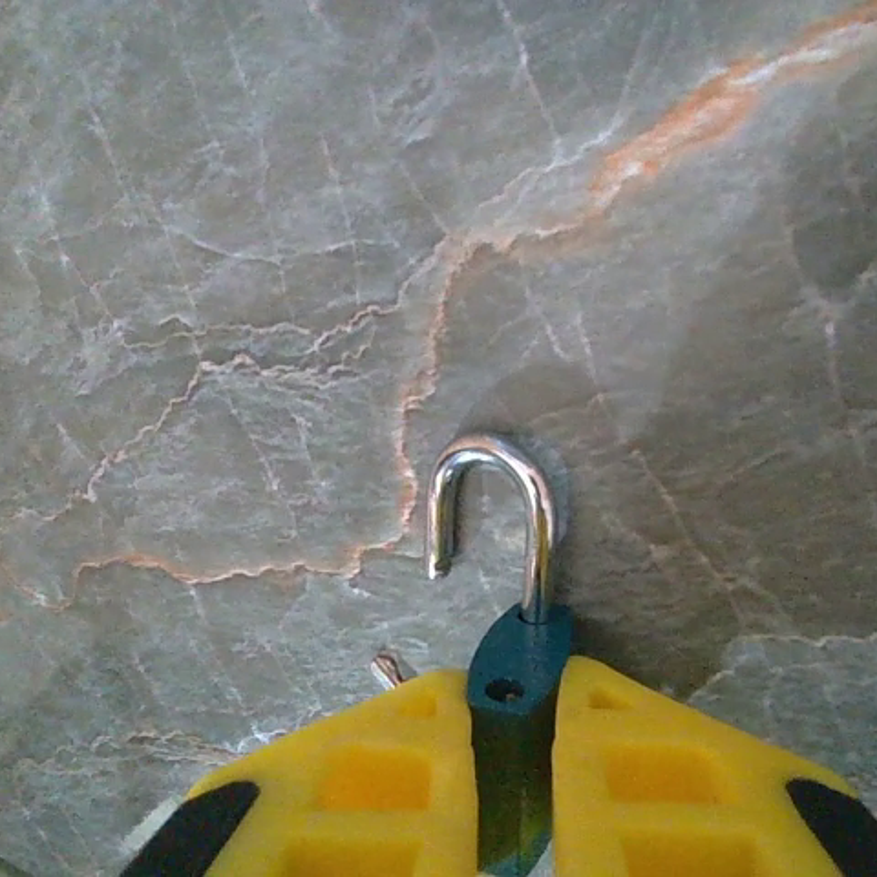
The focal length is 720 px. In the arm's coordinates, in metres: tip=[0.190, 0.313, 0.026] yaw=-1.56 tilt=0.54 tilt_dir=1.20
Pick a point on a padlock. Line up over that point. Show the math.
Padlock: at (523, 640)
Going straight down, the gripper lands at: (521, 701)
Offset right in the image ≈ -0.001 m
Offset up in the image ≈ 0.008 m
Image right, in the arm's axes = (cos(yaw), sin(yaw)) = (cos(-1.56), sin(-1.56)) = (0.011, -1.000)
Image up, in the arm's axes = (-sin(yaw), cos(yaw)) = (1.000, 0.011)
Move = offset right × image right + offset up × image up = -0.001 × (0.011, -1.000) + 0.008 × (1.000, 0.011) = (0.008, 0.001) m
New position = tip + move = (0.190, 0.313) + (0.008, 0.001) = (0.198, 0.314) m
Length of the move = √(0.008² + 0.001²) = 0.008 m
Lined up before the move (within 0.02 m)? 0.008 < 0.02, so yes
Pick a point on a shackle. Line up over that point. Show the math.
Shackle: at (494, 503)
Going straight down, the gripper lands at: (521, 701)
Offset right in the image ≈ -0.010 m
Offset up in the image ≈ 0.022 m
Image right, in the arm's axes = (cos(yaw), sin(yaw)) = (cos(-1.56), sin(-1.56)) = (0.011, -1.000)
Image up, in the arm's axes = (-sin(yaw), cos(yaw)) = (1.000, 0.011)
Move = offset right × image right + offset up × image up = -0.010 × (0.011, -1.000) + 0.022 × (1.000, 0.011) = (0.022, 0.010) m
New position = tip + move = (0.190, 0.313) + (0.022, 0.010) = (0.212, 0.323) m
Length of the move = √(0.022² + 0.010²) = 0.024 m
Lined up before the move (within 0.02 m)? 0.024 ≥ 0.02, so no
